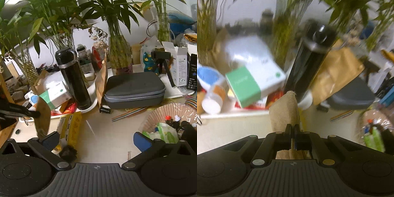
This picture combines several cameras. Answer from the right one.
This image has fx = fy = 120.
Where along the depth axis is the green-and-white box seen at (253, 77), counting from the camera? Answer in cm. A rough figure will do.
Around 27 cm.
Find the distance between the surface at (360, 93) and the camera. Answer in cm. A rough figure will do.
It's about 37 cm away.
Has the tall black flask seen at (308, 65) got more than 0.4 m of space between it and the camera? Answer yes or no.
no
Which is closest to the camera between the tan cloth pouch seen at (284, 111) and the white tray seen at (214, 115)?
The tan cloth pouch is closest.
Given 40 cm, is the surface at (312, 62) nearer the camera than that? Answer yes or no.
yes
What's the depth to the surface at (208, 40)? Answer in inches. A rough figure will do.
Depth: 10 in.
